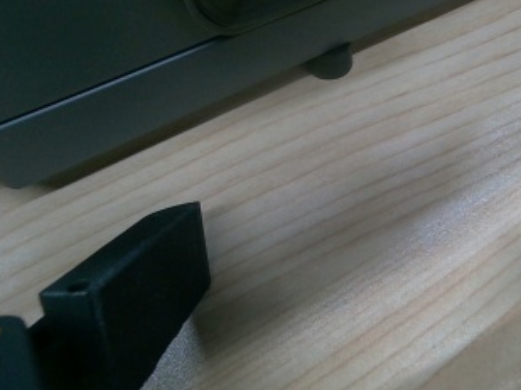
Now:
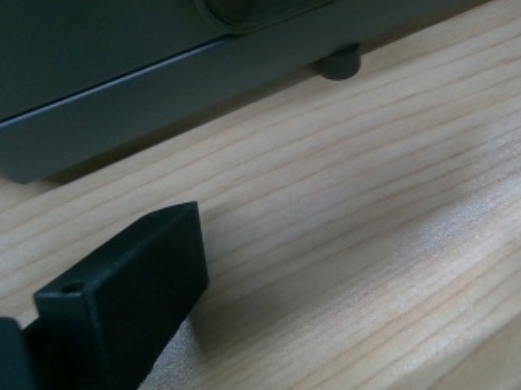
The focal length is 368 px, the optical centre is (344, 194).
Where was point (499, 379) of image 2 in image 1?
[496, 370]
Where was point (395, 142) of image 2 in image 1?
[388, 140]
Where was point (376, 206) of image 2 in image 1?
[371, 203]
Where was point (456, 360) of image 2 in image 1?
[452, 353]
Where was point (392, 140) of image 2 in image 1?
[384, 138]
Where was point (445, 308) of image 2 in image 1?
[441, 302]
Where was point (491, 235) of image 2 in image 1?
[485, 229]
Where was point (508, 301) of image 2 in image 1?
[502, 294]
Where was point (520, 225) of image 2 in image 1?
[513, 218]
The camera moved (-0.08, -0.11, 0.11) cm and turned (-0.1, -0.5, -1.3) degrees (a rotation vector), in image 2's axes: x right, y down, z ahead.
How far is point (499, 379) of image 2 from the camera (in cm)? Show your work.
Match in image 1: (496, 370)
Lens distortion: small
Without the rotation = (496, 370) rotated by (0.1, 0.5, 1.3) degrees = (496, 373)
Parallax in y = 373 − 379 = -6 px, too small to triangulate
Depth by eye ≈ 11.6 cm
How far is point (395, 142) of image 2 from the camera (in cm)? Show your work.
Match in image 1: (388, 140)
Lens distortion: small
Without the rotation = (388, 140) rotated by (0.1, 0.5, 1.3) degrees = (392, 140)
Parallax in x = 392 − 395 = -3 px, too small to triangulate
Depth by eye ≈ 15.2 cm
